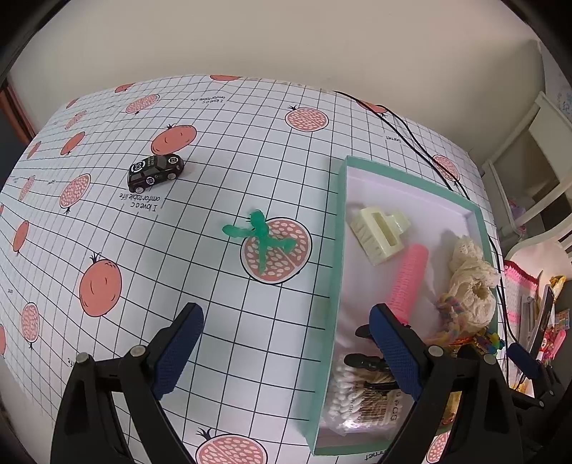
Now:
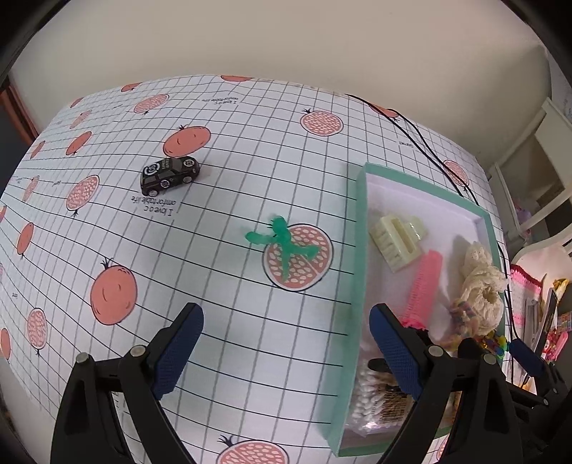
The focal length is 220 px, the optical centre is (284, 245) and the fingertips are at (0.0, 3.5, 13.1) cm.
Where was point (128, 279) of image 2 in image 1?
[114, 272]
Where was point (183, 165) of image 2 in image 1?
[167, 162]
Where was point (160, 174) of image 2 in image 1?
[146, 171]
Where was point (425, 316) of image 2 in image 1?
[408, 311]
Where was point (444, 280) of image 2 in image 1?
[430, 274]
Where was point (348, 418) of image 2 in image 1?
[323, 416]
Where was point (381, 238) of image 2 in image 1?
[361, 231]
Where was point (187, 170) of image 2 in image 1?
[171, 167]
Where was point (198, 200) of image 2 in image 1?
[182, 195]
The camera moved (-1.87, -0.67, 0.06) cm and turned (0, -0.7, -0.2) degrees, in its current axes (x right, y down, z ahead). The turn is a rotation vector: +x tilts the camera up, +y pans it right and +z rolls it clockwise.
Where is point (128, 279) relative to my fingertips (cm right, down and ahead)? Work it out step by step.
Match in image 1: (114, 272)
Lens distortion: too large to triangulate
Depth by eye: about 18.2 cm
Right of the camera: about -16.0 cm
Down from the camera: about 3.5 cm
From the fingertips = (right, down, depth) - fingertips = (-16.0, 3.5, 18.2) - (0.0, 3.5, 13.1) = (-16.0, 0.0, 5.1) cm
Between the fingers? no
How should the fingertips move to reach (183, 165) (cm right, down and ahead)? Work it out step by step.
Match in image 1: (167, 162)
Lens distortion: too large to triangulate
Depth by eye: about 21.7 cm
Right of the camera: about -11.4 cm
Down from the camera: about -9.0 cm
From the fingertips = (right, down, depth) - fingertips = (-11.4, -9.0, 21.7) - (0.0, 3.5, 13.1) = (-11.4, -12.5, 8.6) cm
Between the fingers? no
